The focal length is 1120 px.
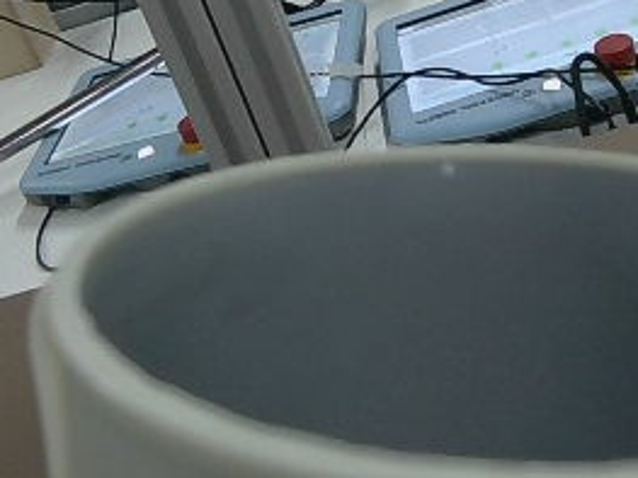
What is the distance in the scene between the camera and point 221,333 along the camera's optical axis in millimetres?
141

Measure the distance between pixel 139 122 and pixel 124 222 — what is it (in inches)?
34.00

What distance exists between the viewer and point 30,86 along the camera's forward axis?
3.988 ft

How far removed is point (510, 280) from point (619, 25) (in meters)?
0.751

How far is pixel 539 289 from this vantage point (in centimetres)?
14.7

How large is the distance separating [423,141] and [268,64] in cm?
27.6

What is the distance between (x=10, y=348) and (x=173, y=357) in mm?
522

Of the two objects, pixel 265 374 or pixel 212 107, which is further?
pixel 212 107

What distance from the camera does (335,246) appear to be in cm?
14.4

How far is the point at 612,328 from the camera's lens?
5.79 inches

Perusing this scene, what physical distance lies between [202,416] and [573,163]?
0.071 meters

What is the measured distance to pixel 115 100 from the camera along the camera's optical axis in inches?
40.58

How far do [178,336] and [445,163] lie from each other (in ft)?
0.131

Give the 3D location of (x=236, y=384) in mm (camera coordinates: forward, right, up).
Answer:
(143, -10, -18)

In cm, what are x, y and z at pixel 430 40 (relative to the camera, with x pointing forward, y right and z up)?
(93.3, 9.4, 16.8)

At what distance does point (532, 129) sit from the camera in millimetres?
795

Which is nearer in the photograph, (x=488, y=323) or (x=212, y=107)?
(x=488, y=323)

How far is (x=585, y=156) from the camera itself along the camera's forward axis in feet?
0.458

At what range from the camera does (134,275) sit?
130 millimetres

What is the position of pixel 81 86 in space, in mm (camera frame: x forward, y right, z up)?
(1083, -229, 148)
